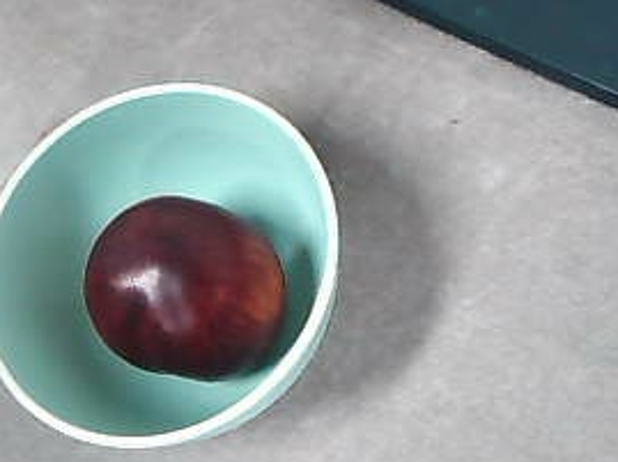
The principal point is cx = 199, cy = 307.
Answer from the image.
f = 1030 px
Q: quick one: x, y, z of the plum from the camera in m? axes x right, y down, z forward.
A: (-0.005, -0.006, 0.313)
